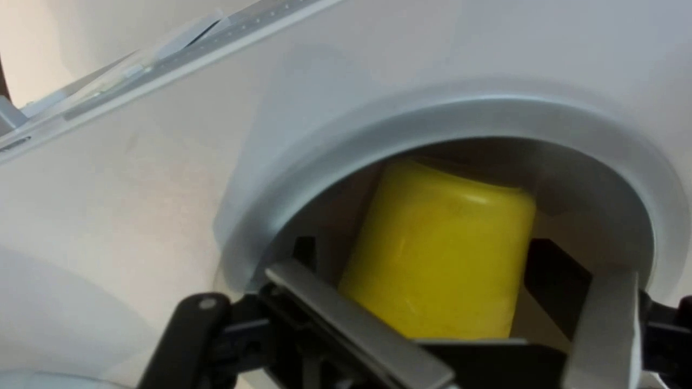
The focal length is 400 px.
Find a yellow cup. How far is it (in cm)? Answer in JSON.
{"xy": [443, 243], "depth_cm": 12.7}
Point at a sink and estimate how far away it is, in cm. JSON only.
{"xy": [486, 115], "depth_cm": 9.9}
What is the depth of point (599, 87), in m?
0.099
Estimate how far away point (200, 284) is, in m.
0.127
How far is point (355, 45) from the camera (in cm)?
9.0
